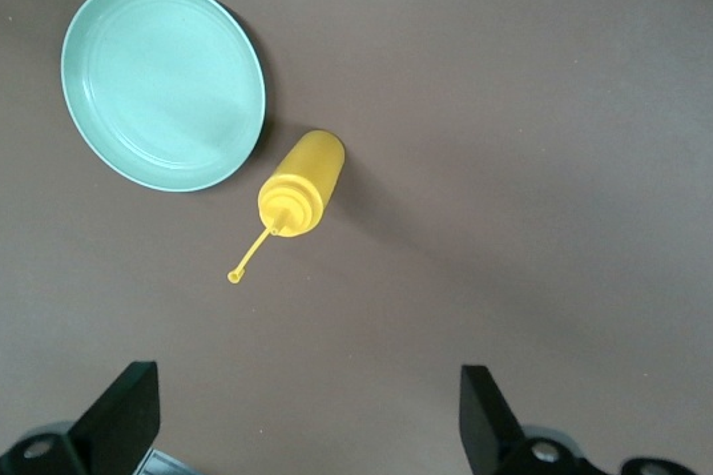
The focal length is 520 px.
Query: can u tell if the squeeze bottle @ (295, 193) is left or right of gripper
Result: Left.
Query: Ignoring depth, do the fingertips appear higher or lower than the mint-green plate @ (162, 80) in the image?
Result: Lower.
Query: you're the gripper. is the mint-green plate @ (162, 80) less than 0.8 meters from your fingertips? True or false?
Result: True.
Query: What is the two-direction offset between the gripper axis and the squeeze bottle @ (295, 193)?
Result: 0.024 meters to the left, 0.033 meters up.
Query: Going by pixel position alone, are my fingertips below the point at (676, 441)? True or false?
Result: False.
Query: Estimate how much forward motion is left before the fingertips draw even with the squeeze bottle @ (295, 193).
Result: ~0.204 meters.
